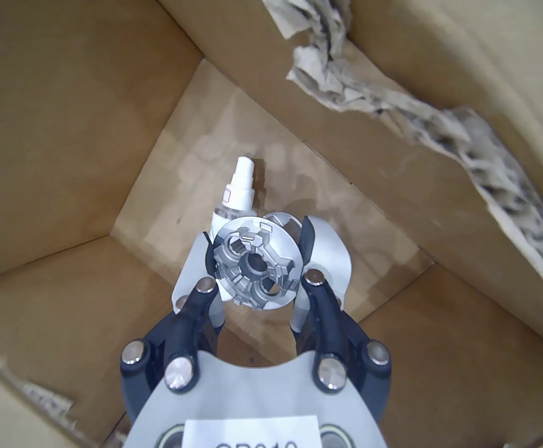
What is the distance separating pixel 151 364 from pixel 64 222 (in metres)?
0.183

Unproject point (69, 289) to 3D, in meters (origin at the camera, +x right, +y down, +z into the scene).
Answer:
(-0.173, 0.060, 0.175)

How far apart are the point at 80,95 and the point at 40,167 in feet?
0.176

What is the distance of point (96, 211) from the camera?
0.660ft

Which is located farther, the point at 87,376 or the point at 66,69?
the point at 87,376

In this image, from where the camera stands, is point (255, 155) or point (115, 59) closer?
point (115, 59)

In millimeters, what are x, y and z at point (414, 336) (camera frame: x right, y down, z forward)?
(125, 95, 165)

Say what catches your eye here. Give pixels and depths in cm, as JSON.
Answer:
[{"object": "box floor", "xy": [297, 178], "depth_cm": 19.7}, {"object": "small white spray bottle", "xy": [239, 186], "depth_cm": 16.5}]

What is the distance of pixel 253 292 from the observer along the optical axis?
0.114 metres

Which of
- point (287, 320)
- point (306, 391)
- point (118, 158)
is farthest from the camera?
point (287, 320)

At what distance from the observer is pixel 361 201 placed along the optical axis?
0.192 m

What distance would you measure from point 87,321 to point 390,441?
245 millimetres

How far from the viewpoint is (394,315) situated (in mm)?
196

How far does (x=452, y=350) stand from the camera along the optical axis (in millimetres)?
134

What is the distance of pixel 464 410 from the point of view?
103 millimetres

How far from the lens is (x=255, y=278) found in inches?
4.41

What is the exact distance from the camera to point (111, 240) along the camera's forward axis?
244 mm

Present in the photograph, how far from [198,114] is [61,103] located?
106 millimetres
